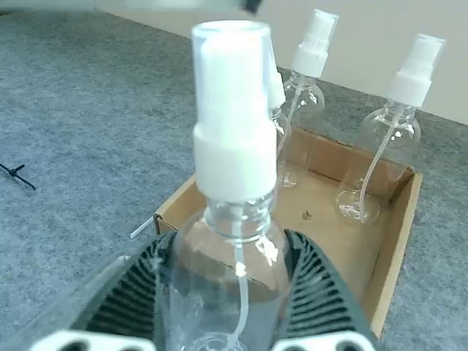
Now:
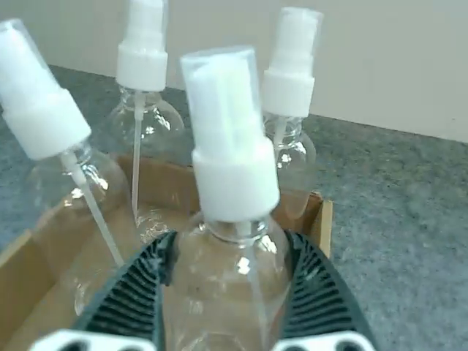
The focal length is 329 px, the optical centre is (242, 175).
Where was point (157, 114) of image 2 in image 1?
[310, 92]
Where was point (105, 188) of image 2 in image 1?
[280, 135]
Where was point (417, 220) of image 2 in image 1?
out of view
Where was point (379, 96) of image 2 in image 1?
out of view
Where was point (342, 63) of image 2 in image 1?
[449, 66]
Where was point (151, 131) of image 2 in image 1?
[303, 103]
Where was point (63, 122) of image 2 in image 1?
[276, 92]
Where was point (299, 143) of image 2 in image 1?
[410, 125]
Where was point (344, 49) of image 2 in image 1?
[453, 53]
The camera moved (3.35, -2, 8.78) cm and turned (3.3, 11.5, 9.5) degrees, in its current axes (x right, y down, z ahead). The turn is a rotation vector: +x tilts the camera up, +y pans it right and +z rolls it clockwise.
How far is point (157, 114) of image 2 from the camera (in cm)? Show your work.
Match in image 1: (310, 92)
Lens distortion: small
With the camera's turn undone = (310, 92) rotated by (-3.3, -11.5, -9.5) degrees = (230, 109)
Shift in x = 230 - 157 = 73 px
Pixels from centre = 230 - 242 = -12 px
Depth = (focal length * move right - pixels from centre * move ahead) / shift = (329 * 3.35 - (-12) * 8.78) / 73 = (1102.15 - (-105.36)) / 73 = 1207.51 / 73 = 16.5 cm
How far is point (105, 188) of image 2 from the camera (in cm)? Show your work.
Match in image 1: (280, 135)
Lens distortion: small
With the camera's turn undone = (280, 135) rotated by (-3.3, -11.5, -9.5) degrees = (208, 154)
Shift in x = 208 - 105 = 103 px
Pixels from centre = 208 - 242 = -34 px
Depth = (focal length * move right - pixels from centre * move ahead) / shift = (329 * 3.35 - (-34) * 8.78) / 103 = (1102.15 - (-298.52)) / 103 = 1400.67 / 103 = 13.6 cm
